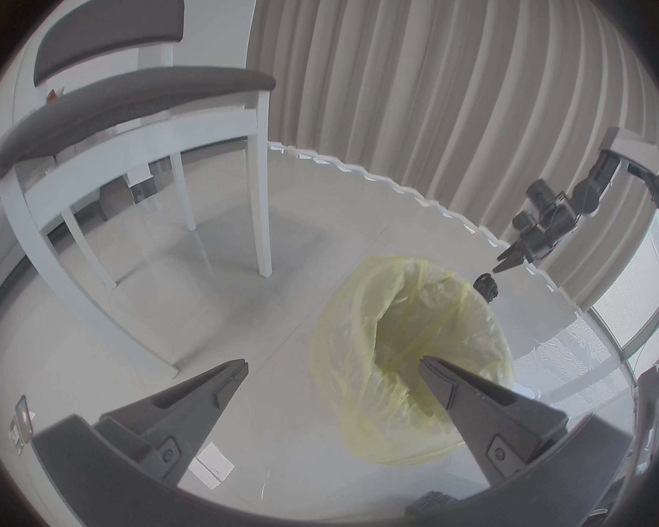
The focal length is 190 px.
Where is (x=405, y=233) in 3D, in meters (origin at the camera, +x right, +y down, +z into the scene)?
(0.346, -0.136, 0.820)

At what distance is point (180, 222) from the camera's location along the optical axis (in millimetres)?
628

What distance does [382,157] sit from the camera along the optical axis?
1.19m

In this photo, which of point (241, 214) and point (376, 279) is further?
point (241, 214)

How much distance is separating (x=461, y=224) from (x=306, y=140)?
1.36 metres

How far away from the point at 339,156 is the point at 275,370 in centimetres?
148.6

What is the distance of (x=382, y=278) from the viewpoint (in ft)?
0.81

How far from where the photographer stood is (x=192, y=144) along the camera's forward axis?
0.17m

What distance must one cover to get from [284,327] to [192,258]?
38.0 centimetres

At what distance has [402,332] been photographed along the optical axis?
1.176 ft

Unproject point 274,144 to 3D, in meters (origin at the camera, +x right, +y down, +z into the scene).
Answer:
(-0.530, -1.154, 1.607)

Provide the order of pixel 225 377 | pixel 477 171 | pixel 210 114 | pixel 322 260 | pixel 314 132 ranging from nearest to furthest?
pixel 225 377 → pixel 210 114 → pixel 322 260 → pixel 477 171 → pixel 314 132

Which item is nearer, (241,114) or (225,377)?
(225,377)

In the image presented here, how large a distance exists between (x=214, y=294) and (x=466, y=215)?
1430mm

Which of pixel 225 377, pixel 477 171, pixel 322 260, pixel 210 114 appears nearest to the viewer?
pixel 225 377

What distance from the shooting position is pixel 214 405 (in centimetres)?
6.0

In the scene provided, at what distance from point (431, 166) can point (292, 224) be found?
0.98 metres

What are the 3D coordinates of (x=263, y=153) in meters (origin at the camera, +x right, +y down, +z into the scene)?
(-0.118, -0.200, 0.301)

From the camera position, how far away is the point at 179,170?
45.0 centimetres

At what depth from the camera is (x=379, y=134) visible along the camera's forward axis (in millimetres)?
1086

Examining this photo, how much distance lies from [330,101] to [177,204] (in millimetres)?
1227

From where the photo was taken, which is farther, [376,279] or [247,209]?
[247,209]

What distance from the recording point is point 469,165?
0.87 m
